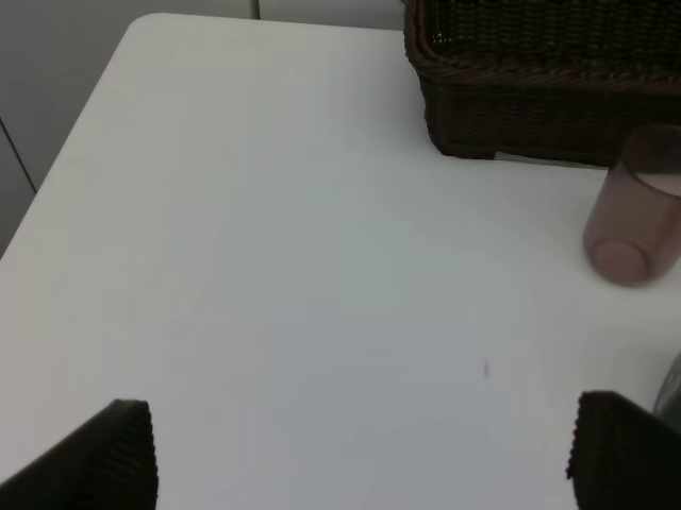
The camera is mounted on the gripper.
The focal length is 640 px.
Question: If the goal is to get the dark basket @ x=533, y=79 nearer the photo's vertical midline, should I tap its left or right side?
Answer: Right.

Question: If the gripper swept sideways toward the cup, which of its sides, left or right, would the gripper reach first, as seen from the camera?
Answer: Left.

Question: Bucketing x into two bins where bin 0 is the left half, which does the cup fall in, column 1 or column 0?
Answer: Column 1.

